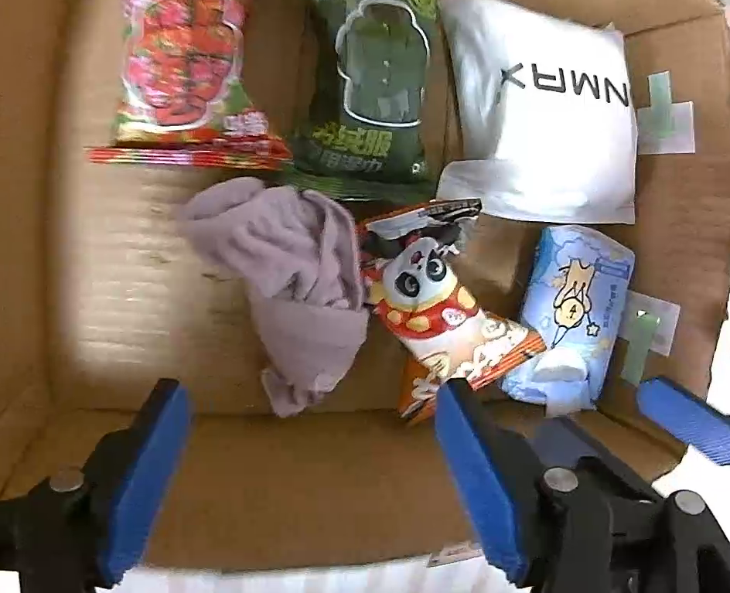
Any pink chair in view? Nope
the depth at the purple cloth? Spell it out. Seven inches
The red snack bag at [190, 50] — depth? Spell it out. Six inches
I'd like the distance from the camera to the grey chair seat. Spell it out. Not visible
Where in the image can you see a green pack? [368, 73]
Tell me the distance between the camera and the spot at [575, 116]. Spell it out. Eight inches
